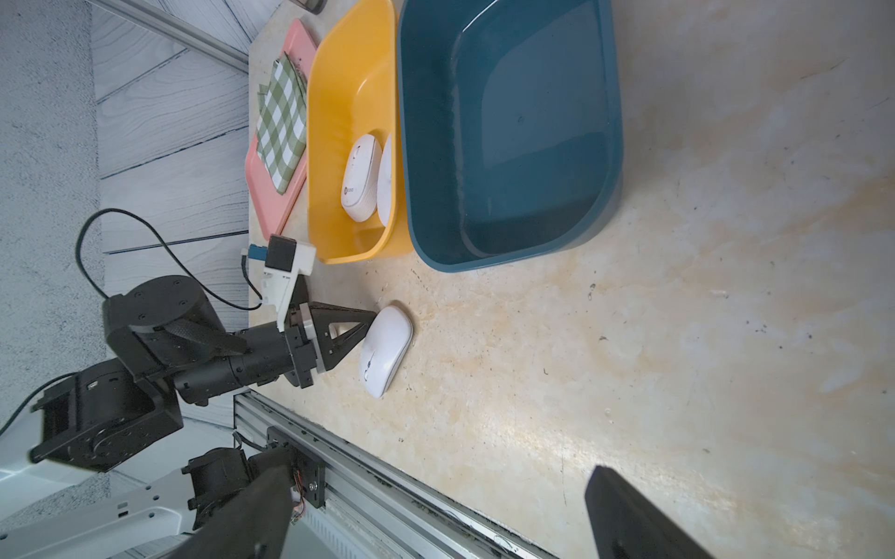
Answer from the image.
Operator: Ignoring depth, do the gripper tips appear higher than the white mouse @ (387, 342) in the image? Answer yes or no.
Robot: No.
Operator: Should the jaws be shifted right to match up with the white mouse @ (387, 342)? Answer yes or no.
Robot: no
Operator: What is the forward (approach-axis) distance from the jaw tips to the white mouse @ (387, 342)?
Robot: I'd say 24.4 cm.
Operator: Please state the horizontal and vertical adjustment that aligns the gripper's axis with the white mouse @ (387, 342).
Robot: You'd move 6.7 cm to the left and 12.5 cm down.
